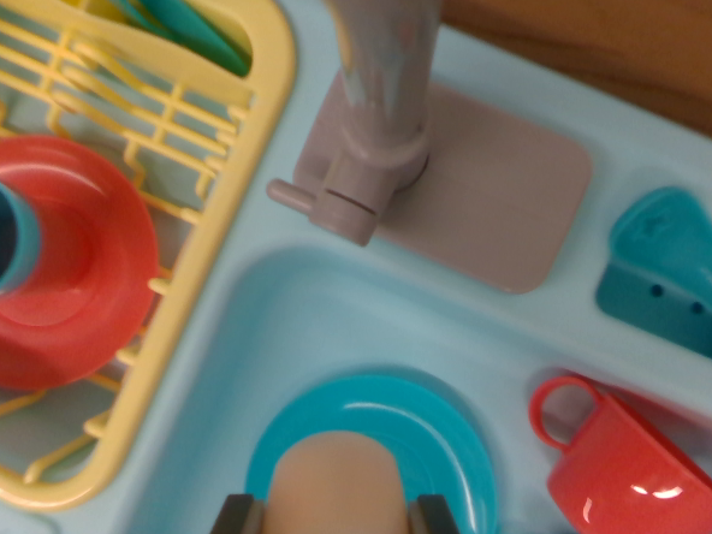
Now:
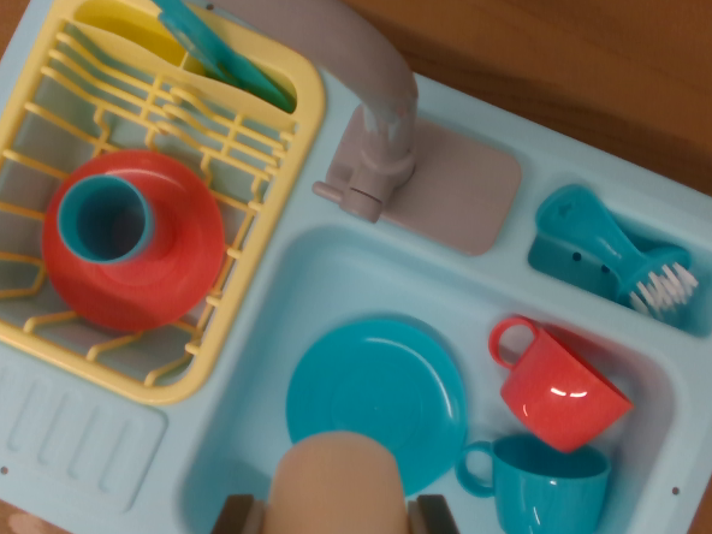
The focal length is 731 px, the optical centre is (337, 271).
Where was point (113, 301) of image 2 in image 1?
[3, 346]
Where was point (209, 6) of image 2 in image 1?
out of view
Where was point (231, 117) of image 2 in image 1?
[167, 88]
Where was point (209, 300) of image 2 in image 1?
[122, 355]
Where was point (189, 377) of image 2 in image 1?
[89, 470]
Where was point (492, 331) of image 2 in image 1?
[534, 393]
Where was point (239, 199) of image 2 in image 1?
[184, 205]
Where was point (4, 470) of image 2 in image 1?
out of view
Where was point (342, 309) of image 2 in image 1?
[324, 358]
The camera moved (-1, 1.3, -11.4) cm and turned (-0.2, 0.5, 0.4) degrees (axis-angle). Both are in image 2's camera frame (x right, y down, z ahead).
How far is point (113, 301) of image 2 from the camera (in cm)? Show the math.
In image 1: (3, 346)
Lens distortion: small
Without the rotation = (3, 346) rotated by (0.2, -0.5, -0.4) degrees = (-4, 346)
Shift in x = -4 − 113 = -117 px
Pixels from centre = -4 − 337 = -341 px
Depth = (focal length × move right − pixels from centre × move ahead) / shift = (731 × (-1) − (-341) × (-11.4)) / (-117) = (-731 − 3887.4) / (-117) = -4618.4 / (-117) = 39.5 cm
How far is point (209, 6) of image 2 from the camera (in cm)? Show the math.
In image 1: out of view, so can't triangulate
Depth ≈ 36.0 cm
